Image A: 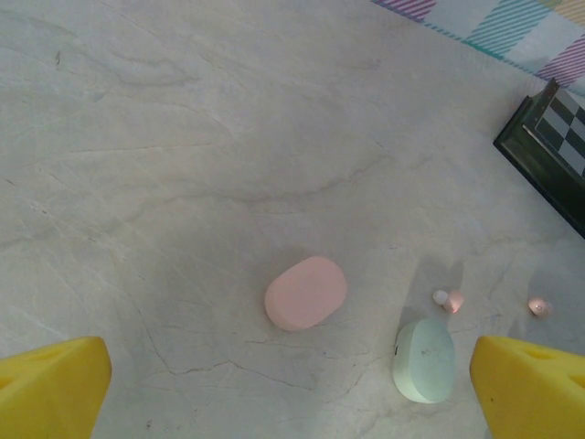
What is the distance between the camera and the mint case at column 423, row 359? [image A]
That's 252 millimeters.
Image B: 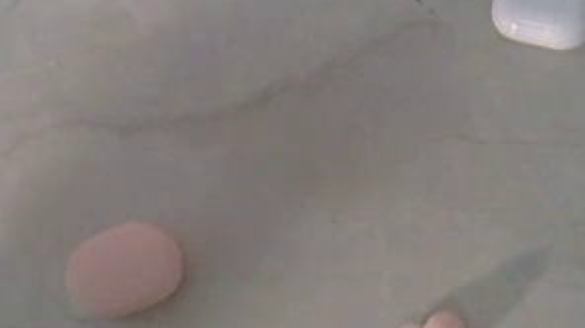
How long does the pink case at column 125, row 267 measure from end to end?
Around 62 millimeters, longest side.
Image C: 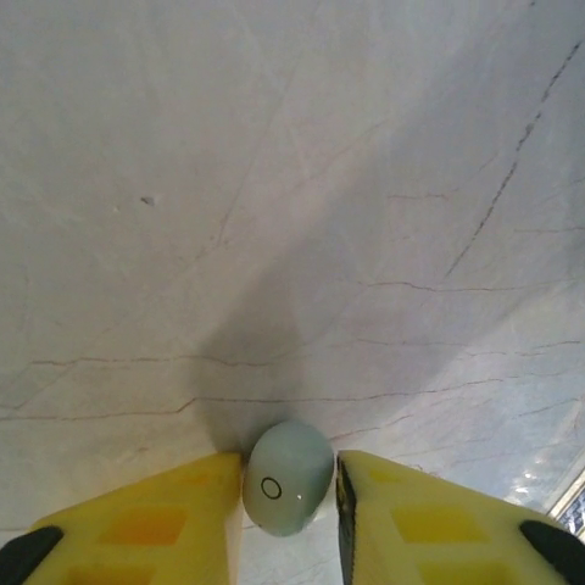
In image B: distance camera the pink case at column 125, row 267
Somewhere near 377 millimeters.
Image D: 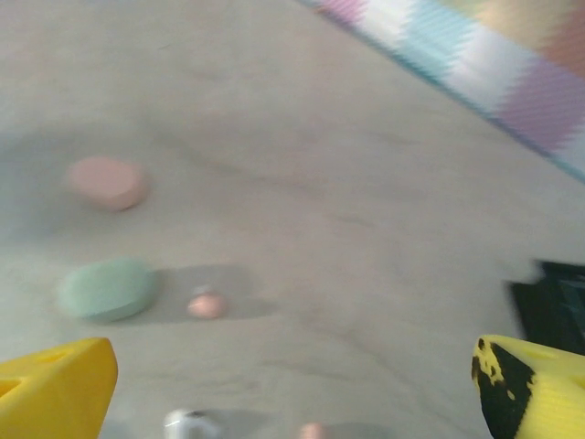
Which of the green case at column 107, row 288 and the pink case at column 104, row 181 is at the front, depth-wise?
The green case is the nearer one.
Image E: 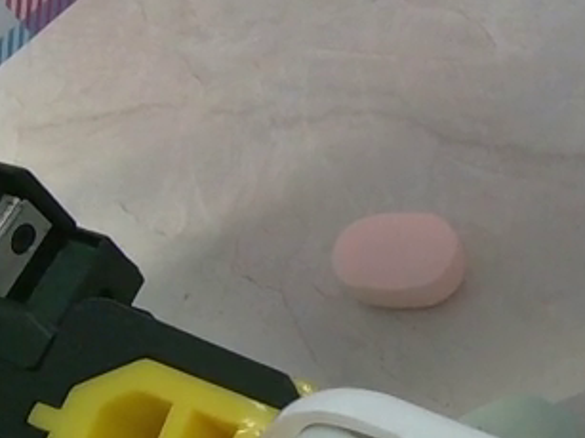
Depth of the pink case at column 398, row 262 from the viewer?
Depth: 333 millimeters.
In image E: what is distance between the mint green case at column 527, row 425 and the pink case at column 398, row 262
Close to 93 millimeters.
